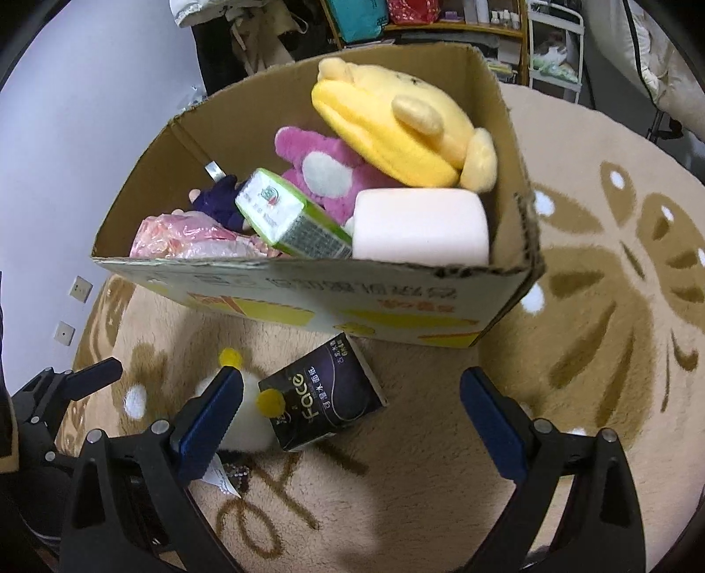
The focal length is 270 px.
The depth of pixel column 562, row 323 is 132 mm.
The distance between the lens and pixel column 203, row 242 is 152 mm.
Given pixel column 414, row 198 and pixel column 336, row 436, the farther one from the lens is pixel column 336, row 436.
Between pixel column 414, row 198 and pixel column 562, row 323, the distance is 128 mm.
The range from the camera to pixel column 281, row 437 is 133 mm.
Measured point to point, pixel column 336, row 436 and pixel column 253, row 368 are 76 mm apart.
